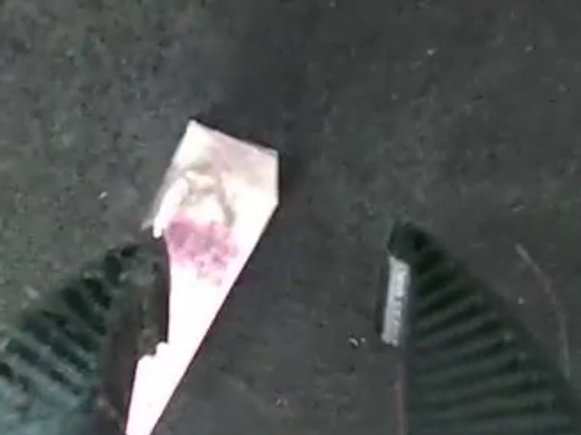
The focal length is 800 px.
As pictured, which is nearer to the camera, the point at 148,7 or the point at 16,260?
the point at 148,7

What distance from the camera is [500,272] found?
0.495 feet

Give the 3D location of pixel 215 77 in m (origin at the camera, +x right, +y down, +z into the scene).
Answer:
(-0.012, -0.023, 0.129)

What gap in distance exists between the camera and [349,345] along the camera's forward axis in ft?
0.527

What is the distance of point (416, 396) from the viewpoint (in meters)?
0.099

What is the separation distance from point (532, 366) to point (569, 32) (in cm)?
5.3

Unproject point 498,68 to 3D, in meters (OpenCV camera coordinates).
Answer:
(0.033, -0.024, 0.129)

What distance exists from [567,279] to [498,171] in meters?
0.027

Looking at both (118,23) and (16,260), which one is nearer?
(118,23)

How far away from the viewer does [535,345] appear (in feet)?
0.351

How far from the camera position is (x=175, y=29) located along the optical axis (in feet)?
0.409

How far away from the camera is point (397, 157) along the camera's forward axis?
0.137m

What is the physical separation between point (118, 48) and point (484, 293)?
0.221 ft

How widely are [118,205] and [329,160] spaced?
0.127ft

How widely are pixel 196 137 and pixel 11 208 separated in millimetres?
38

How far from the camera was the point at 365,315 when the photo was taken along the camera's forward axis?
15.7 centimetres

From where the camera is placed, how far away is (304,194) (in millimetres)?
142

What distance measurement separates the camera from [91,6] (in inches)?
4.82

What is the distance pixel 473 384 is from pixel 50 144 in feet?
0.261

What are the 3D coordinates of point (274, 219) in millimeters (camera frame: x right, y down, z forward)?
(-3, 0, 145)

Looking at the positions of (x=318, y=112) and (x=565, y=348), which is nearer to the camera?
(x=318, y=112)
